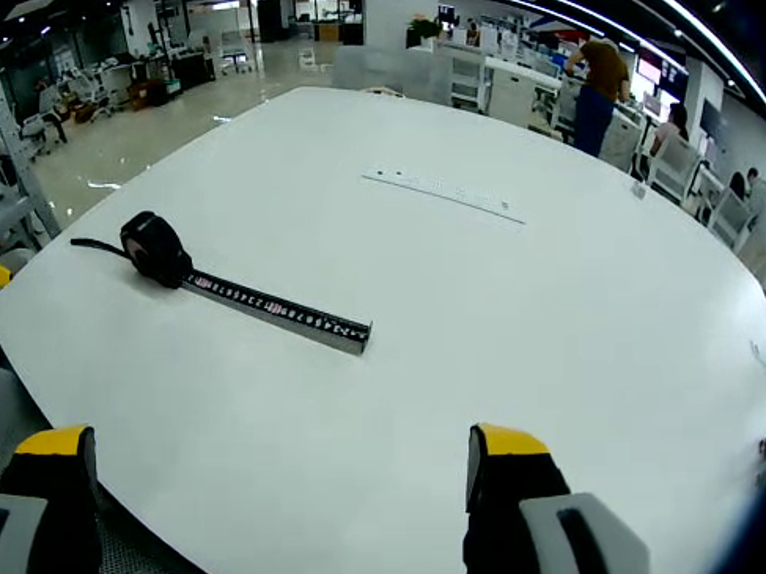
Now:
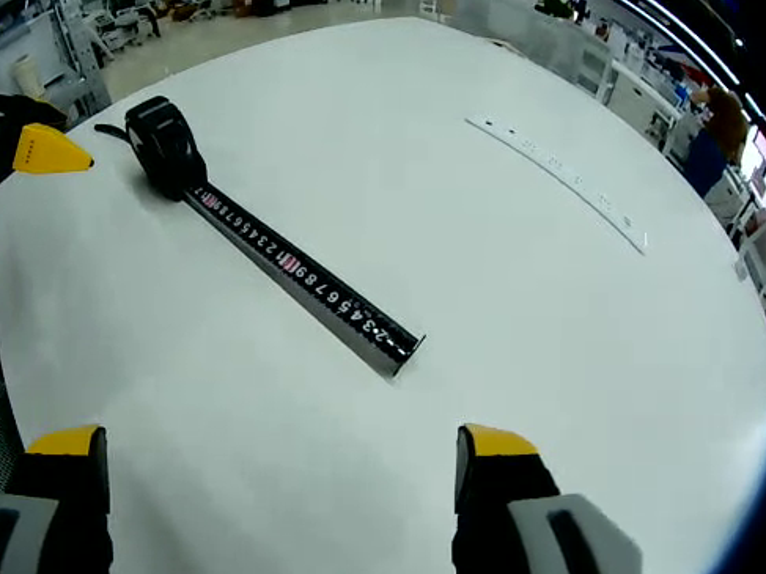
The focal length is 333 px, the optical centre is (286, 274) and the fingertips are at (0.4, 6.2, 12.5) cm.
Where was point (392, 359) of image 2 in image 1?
[359, 342]
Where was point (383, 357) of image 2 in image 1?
[352, 343]
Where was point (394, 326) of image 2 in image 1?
[351, 323]
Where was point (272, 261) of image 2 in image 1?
[263, 310]
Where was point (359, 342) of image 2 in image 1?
[333, 339]
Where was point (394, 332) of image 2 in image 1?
[352, 327]
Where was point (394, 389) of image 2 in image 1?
[364, 360]
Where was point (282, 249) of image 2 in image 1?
[267, 301]
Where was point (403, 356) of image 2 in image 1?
[363, 339]
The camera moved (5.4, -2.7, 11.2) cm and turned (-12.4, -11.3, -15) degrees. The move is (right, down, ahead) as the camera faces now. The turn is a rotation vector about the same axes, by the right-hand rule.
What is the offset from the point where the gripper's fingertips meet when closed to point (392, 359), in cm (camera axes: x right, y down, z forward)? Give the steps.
In image 1: (359, 342)
Lens distortion: small
Corrected for the turn = (359, 342) rotated by (12.4, 11.3, 15) degrees = (416, 297)
Parallax in y = 297 - 359 = -62 px
Pixels from centre = 297 - 274 = 23 px
Depth = (focal length * move down - pixels from centre * move ahead) / parallax = (333 * (-2.7) - 23 * 11.2) / (-62) = (-899.1 - 257.6) / (-62) = -1156.7 / (-62) = 18.7 cm
Right of the camera ~ 6.3 cm
Down from the camera ~ 5.1 cm
From the fingertips = (right, down, depth) - fingertips = (6.3, 5.1, 18.7) - (0.4, 6.2, 12.5) = (5.9, -1.1, 6.2) cm
Between the fingers? no
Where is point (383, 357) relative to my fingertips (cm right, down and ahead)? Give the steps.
In image 1: (352, 343)
Lens distortion: small
Corrected for the turn = (352, 343) rotated by (12.4, 11.3, 15) degrees = (409, 296)
Parallax in y = 296 - 357 = -61 px
Pixels from centre = 296 - 274 = 22 px
Depth = (focal length * move down - pixels from centre * move ahead) / parallax = (333 * (-2.7) - 22 * 11.2) / (-61) = (-899.1 - 246.4) / (-61) = -1145.5 / (-61) = 18.8 cm
Right of the camera ~ 5.7 cm
Down from the camera ~ 4.9 cm
From the fingertips = (right, down, depth) - fingertips = (5.7, 4.9, 18.8) - (0.4, 6.2, 12.5) = (5.3, -1.3, 6.3) cm
Between the fingers? no
